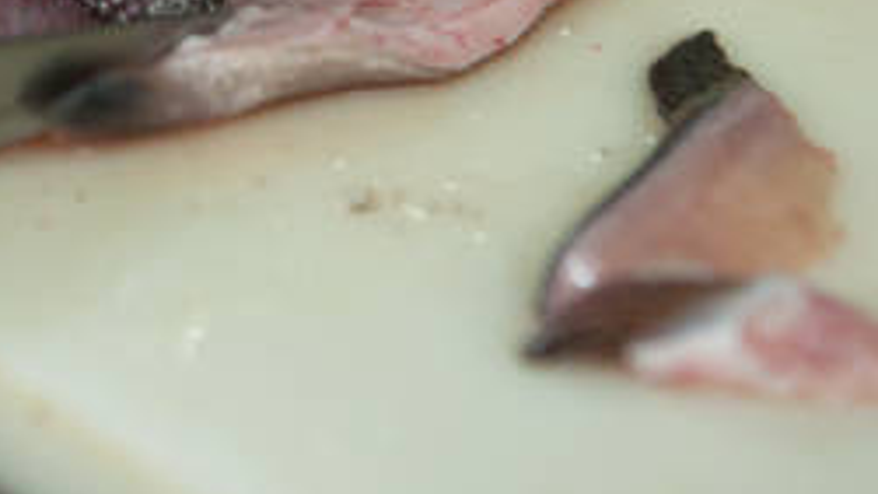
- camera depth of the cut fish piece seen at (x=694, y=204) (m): 0.626
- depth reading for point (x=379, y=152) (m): 0.658
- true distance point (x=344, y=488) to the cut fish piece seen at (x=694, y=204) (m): 0.082
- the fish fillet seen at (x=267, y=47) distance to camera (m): 0.663
